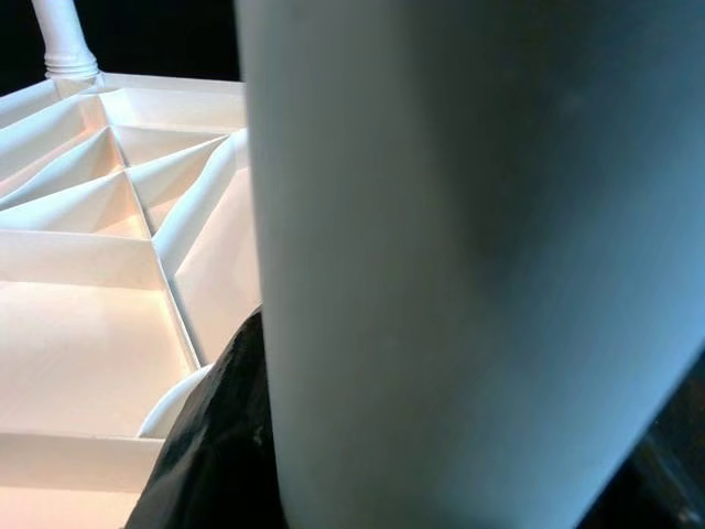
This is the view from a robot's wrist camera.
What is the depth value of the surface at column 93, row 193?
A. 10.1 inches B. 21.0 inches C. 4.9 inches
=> A
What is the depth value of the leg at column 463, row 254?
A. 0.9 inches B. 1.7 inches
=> B
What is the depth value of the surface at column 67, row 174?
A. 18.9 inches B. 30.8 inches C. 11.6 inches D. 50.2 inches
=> C
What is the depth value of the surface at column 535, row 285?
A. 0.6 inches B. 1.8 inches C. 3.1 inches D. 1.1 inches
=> B
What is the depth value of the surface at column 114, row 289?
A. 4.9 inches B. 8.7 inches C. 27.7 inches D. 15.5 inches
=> B
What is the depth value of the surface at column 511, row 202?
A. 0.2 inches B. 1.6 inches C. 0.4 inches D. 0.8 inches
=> B
